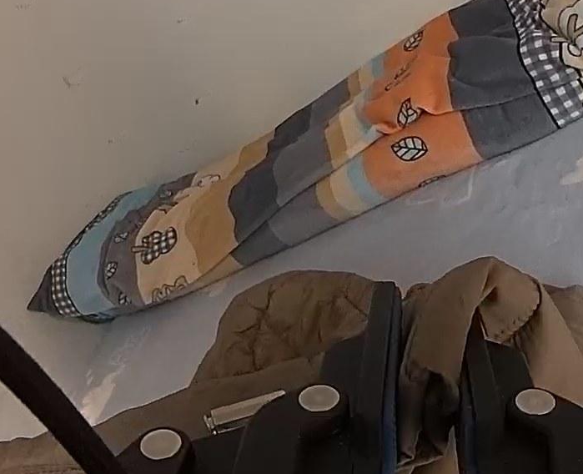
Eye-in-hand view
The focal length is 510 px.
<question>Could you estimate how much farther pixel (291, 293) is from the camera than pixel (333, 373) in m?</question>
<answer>Close to 0.405 m.</answer>
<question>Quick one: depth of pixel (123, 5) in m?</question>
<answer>Its depth is about 1.235 m.</answer>
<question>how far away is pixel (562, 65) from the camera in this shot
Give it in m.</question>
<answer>Maybe 0.579 m.</answer>
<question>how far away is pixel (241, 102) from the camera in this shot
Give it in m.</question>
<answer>Estimated at 1.306 m.</answer>
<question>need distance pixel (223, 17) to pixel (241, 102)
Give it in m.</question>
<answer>It's about 0.227 m.</answer>
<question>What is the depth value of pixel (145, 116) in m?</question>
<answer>1.427 m.</answer>
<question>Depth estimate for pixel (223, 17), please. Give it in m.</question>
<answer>It's 1.180 m away.</answer>
